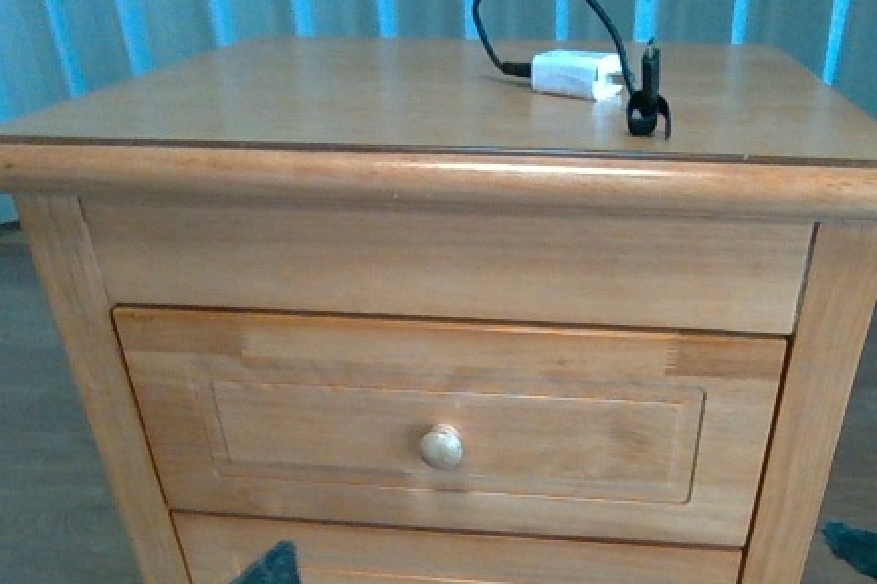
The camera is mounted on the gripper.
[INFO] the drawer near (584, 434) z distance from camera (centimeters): 45.0
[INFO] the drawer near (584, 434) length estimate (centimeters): 36.6
